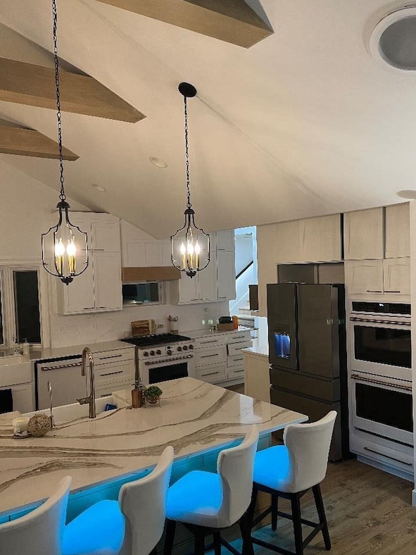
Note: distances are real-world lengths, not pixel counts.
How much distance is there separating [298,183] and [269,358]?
6.47 ft

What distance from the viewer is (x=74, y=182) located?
5.40 m

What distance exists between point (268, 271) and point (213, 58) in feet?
9.59

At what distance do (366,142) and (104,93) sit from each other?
6.04 ft

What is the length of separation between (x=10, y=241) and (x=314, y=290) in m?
3.62

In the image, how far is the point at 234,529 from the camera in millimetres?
3035

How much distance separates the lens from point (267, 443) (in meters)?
3.24

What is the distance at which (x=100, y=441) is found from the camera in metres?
2.58

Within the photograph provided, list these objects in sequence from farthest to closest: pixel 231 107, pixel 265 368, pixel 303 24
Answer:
pixel 265 368
pixel 231 107
pixel 303 24

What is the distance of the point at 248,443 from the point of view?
7.56ft

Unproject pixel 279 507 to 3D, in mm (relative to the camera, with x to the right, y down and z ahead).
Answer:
(547, 1770, 3518)

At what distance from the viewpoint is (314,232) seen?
4.52m

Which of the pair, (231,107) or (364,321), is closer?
(231,107)

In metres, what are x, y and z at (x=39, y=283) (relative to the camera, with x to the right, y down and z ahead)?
(-2.12, 0.08, 5.75)

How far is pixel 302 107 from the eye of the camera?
8.72ft

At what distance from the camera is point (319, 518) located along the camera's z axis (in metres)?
2.93

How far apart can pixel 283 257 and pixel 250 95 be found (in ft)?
7.91

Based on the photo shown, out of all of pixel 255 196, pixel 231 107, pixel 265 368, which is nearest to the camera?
pixel 231 107

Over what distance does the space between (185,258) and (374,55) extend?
5.49ft

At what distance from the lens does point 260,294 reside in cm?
533

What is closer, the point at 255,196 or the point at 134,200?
the point at 255,196

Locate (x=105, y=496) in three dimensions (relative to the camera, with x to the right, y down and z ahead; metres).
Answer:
(-0.56, 1.19, 2.48)
